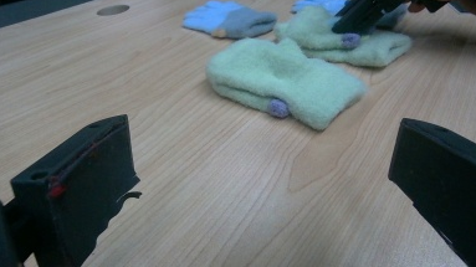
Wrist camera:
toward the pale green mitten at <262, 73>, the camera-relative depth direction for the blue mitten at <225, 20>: closer
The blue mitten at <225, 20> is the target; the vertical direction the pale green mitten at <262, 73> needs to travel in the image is up.
